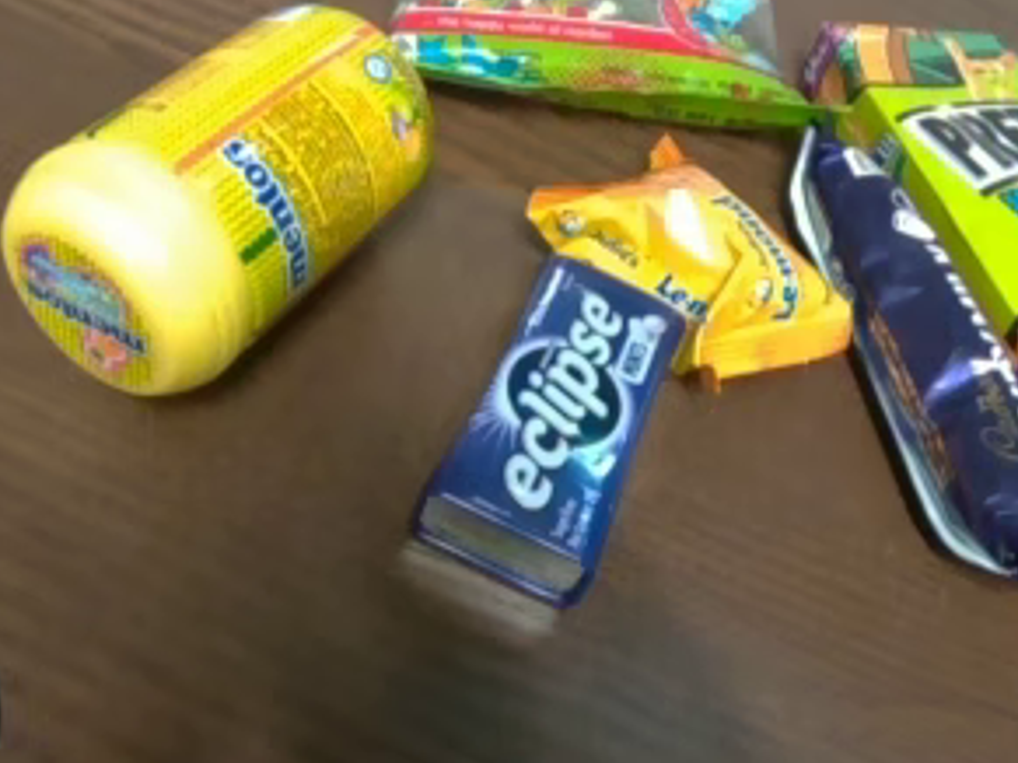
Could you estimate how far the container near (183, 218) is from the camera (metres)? Close to 0.221 m.
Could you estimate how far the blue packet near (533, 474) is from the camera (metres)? Close to 0.238 m.
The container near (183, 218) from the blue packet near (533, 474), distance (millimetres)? That's roughly 88 mm.
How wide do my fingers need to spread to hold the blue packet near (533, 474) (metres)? 0.034 m or so.
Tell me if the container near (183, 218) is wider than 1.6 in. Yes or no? Yes
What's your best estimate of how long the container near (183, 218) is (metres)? I'd say 0.100 m.
